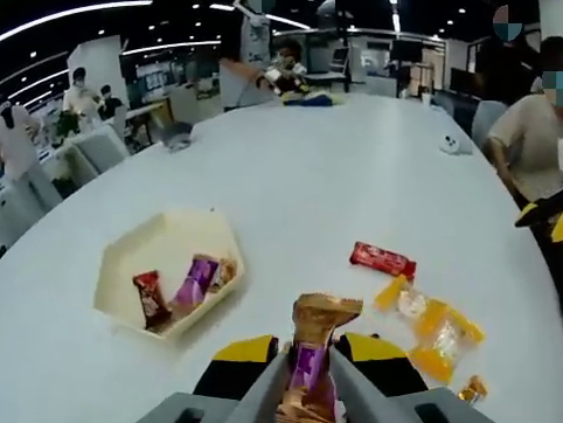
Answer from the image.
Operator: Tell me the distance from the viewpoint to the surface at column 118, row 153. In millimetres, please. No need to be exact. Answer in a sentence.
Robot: The surface at column 118, row 153 has a depth from the camera of 802 millimetres.
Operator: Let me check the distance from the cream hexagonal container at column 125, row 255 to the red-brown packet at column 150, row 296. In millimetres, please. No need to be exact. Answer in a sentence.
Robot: The cream hexagonal container at column 125, row 255 and the red-brown packet at column 150, row 296 are 107 millimetres apart.
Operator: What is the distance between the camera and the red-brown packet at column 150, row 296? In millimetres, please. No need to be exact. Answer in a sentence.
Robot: Looking through the camera, the red-brown packet at column 150, row 296 is about 243 millimetres away.
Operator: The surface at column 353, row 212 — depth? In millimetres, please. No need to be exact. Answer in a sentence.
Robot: Looking through the camera, the surface at column 353, row 212 is about 386 millimetres away.
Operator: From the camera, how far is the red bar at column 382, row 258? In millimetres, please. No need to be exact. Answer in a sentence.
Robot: The camera is separated from the red bar at column 382, row 258 by 276 millimetres.
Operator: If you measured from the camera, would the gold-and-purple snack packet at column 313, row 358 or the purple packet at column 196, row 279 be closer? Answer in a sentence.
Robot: In the depth comparison of the gold-and-purple snack packet at column 313, row 358 and the purple packet at column 196, row 279, the closer one is the gold-and-purple snack packet.
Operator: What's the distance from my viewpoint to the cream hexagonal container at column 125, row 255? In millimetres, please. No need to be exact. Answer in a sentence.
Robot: The depth of the cream hexagonal container at column 125, row 255 is 308 millimetres.
